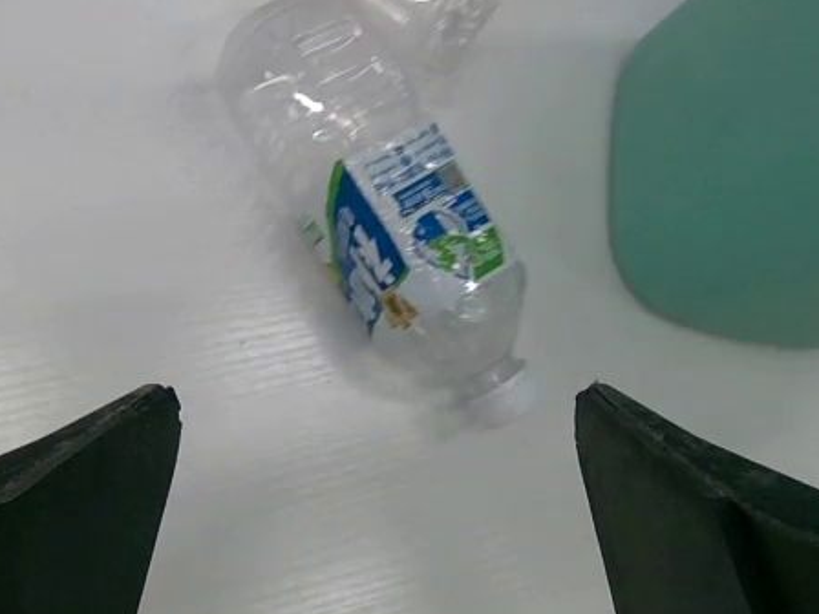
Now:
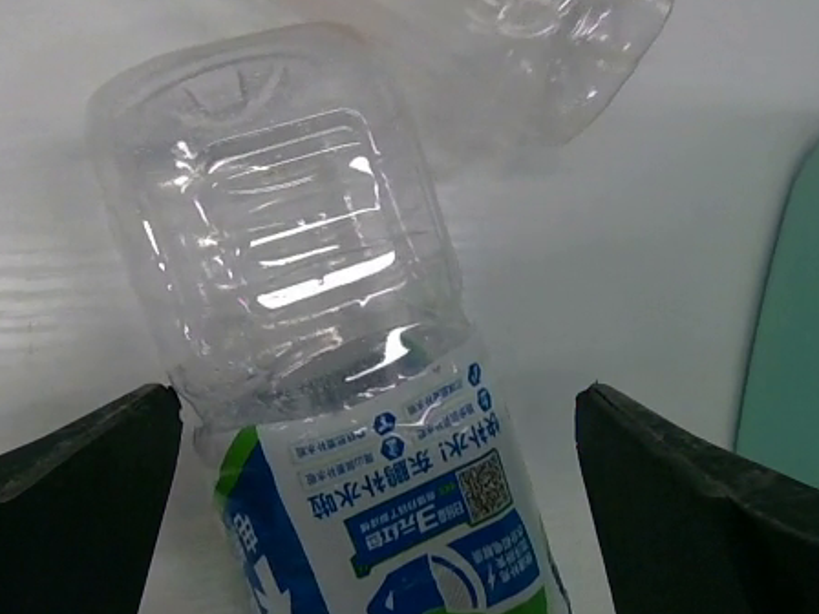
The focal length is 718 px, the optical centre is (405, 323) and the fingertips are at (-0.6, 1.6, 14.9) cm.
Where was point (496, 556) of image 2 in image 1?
[467, 208]
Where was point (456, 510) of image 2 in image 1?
[441, 188]
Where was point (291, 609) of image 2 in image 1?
[377, 248]
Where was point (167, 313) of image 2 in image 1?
[274, 152]
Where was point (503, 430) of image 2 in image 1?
[455, 153]
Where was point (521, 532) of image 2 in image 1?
[475, 200]
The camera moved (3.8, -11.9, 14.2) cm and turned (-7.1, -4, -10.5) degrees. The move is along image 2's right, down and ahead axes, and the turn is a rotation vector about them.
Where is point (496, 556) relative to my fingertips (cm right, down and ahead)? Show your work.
Match in image 1: (467, 208)
Lens distortion: small
Corrected for the turn = (467, 208) rotated by (7.1, 4, 10.5) degrees = (549, 132)
Disparity in y = 132 − 556 = -424 px
Pixels from centre = 132 − 323 = -191 px
Depth = (focal length × move down − pixels from centre × move ahead) ÷ disparity = (718 × (-11.9) − (-191) × 14.2) ÷ (-424) = (-8544.2 − (-2712.2)) ÷ (-424) = -5832 ÷ (-424) = 13.8 cm
Right of the camera = (x − centre x) × depth ÷ focal length = (496 − 405) × 13.8 ÷ 718 = 1.7 cm
Down from the camera = (y − centre y) × depth ÷ focal length = (556 − 323) × 13.8 ÷ 718 = 4.5 cm
Offset = (right, down, depth) − fingertips = (1.7, 4.5, 13.8) − (-0.6, 1.6, 14.9) = (2.3, 2.9, -1.1) cm
Would the fingertips close on that exact spot? maybe
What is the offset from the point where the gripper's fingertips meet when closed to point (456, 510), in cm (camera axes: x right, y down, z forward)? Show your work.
Match in image 1: (441, 188)
Lens distortion: small
Corrected for the turn = (441, 188) rotated by (7.1, 4, 10.5) degrees = (527, 106)
Disparity in y = 106 − 510 = -404 px
Pixels from centre = 106 − 323 = -217 px
Depth = (focal length × move down − pixels from centre × move ahead) ÷ disparity = (718 × (-11.9) − (-217) × 14.2) ÷ (-404) = (-8544.2 − (-3081.4)) ÷ (-404) = -5462.8 ÷ (-404) = 13.5 cm
Right of the camera = (x − centre x) × depth ÷ focal length = (456 − 405) × 13.5 ÷ 718 = 1.0 cm
Down from the camera = (y − centre y) × depth ÷ focal length = (510 − 323) × 13.5 ÷ 718 = 3.5 cm
Offset = (right, down, depth) − fingertips = (1.0, 3.5, 13.5) − (-0.6, 1.6, 14.9) = (1.6, 1.9, -1.4) cm
Would the fingertips close on that exact spot? yes
